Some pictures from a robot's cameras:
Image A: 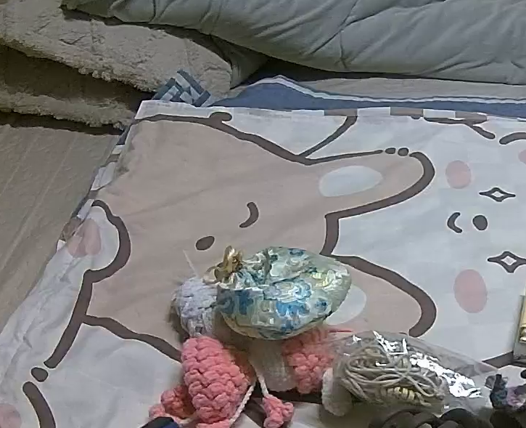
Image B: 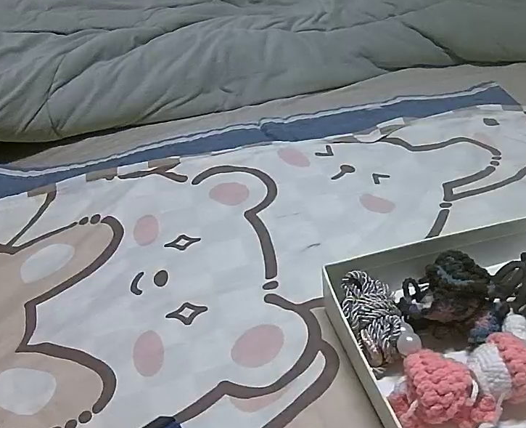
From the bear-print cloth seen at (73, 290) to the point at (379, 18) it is 68 cm.
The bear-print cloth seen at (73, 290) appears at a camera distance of 52 cm.
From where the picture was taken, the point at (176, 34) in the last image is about 86 cm away.
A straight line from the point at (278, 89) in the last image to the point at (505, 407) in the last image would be 63 cm long.
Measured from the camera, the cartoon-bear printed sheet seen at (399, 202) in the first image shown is 52 cm away.
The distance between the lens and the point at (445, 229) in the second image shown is 55 cm.
